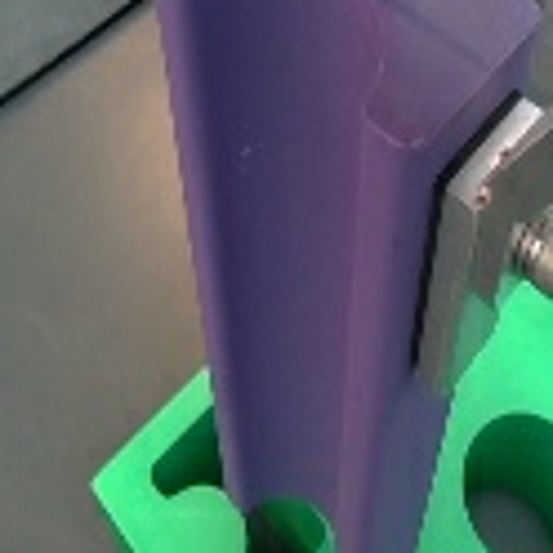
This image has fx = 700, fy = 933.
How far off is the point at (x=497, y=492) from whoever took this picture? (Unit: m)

0.302

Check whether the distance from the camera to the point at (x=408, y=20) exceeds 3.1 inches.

Yes.

